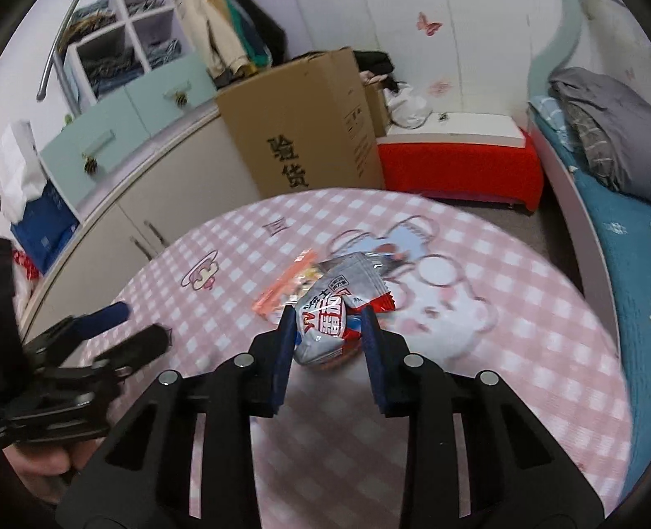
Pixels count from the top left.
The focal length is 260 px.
The segment joining the cardboard box at x=302, y=121 and the pink checked table at x=472, y=366 has a length of 31 in.
The segment joining the orange wrapper at x=283, y=290 and the surface at x=174, y=368 has a length of 5 in.
The segment joining the surface at x=436, y=374 and the red bench at x=456, y=163 has a length of 43 in.
The segment joining the surface at x=461, y=181 and the surface at x=379, y=156 has a length of 15 in.
The segment joining the surface at x=324, y=299 and the surface at x=248, y=291 has a length of 4 in.
The image puts the cardboard box at x=302, y=121 at a depth of 28 in.
The depth of the red bench at x=456, y=163 is 36 in.
The orange wrapper at x=283, y=290 sits 7 in from the camera.
